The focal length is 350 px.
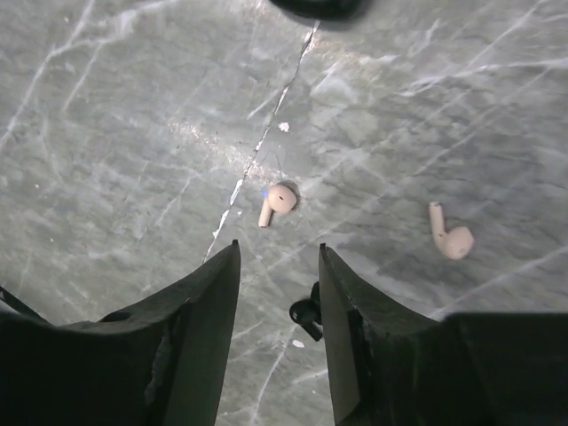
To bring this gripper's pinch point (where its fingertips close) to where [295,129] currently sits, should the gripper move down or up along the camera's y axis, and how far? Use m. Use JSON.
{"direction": "up", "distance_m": 0.066}

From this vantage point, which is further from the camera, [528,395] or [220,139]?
[220,139]

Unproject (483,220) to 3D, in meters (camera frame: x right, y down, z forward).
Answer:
(0.102, 0.005, 0.183)

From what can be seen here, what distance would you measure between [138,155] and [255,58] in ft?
0.342

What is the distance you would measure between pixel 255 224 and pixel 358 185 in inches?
2.78

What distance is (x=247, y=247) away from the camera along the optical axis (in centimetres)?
22.9

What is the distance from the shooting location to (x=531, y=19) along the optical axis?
15.7 cm

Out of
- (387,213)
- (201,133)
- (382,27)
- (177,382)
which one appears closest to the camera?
(177,382)

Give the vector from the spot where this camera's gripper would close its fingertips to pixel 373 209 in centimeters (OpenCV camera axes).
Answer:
(5.2, -2.0, 5.0)

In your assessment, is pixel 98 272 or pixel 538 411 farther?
pixel 98 272

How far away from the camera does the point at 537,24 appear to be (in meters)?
0.157

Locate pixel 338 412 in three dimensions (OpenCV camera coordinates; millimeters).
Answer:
(14, 57, 97)

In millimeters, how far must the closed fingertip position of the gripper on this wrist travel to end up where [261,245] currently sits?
78

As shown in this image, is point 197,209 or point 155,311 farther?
point 197,209

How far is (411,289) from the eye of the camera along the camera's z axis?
20.4 cm

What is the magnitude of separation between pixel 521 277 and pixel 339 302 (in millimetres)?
143

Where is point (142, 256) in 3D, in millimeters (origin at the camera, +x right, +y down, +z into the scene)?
(-109, 33, 257)

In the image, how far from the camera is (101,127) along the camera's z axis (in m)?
0.240

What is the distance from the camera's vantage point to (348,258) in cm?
21.0

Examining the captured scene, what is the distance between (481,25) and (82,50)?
23.9 centimetres

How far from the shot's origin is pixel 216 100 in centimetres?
21.1

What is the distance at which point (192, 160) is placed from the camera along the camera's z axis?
0.225 m

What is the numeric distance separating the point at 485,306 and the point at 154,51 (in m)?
0.247

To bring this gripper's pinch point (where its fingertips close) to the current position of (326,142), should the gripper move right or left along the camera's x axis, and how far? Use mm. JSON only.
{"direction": "right", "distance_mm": 26}

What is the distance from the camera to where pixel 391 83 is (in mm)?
180

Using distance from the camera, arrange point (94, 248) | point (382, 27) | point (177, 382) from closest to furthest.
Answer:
point (177, 382) < point (382, 27) < point (94, 248)

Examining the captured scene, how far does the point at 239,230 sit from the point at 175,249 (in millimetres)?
54
